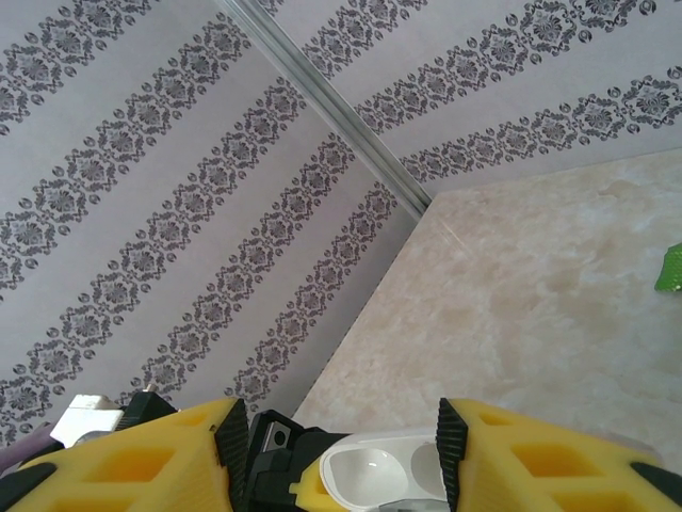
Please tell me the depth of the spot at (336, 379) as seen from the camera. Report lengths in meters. 0.682 m
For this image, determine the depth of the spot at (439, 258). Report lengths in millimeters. 696 mm
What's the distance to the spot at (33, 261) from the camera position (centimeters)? 56.6 cm
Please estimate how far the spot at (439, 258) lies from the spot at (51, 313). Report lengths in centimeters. 58.3 cm
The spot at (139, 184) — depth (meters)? 0.632 m
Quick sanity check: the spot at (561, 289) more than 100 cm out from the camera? no
